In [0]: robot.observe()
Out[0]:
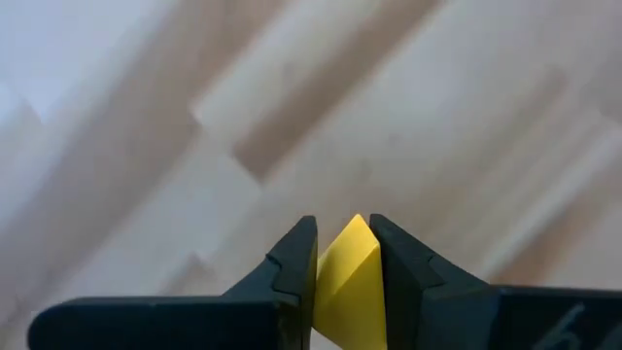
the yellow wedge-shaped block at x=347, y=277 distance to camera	8.3 cm
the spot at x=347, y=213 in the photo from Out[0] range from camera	12.3 cm
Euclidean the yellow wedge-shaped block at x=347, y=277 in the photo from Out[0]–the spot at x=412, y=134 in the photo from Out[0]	6.5 cm
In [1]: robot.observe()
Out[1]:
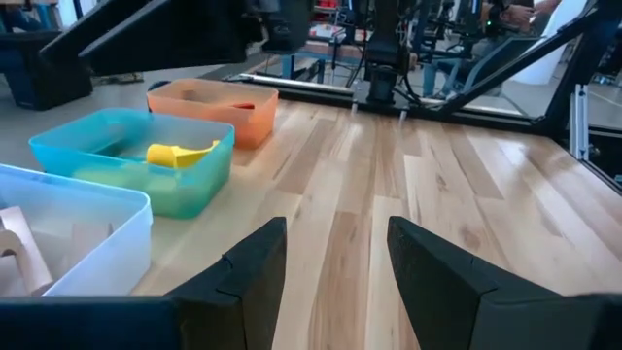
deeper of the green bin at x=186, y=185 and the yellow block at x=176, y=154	the yellow block
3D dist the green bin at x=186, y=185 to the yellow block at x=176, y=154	7.1 cm
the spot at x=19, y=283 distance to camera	23.3 cm
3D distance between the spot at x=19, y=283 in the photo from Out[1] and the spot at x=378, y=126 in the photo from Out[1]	55.2 cm
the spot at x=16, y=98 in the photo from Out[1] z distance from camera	273.2 cm
